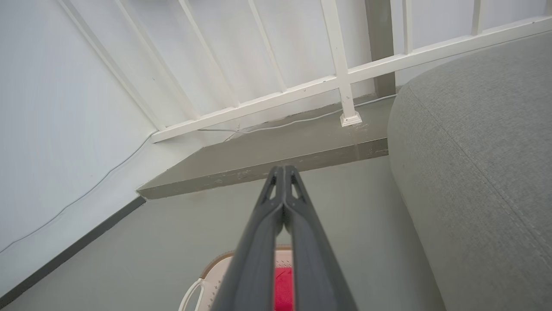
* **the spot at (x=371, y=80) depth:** 91cm
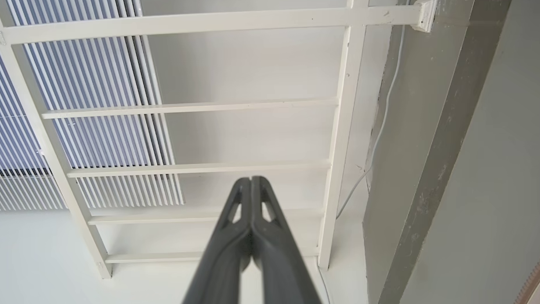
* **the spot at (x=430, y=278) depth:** 83cm
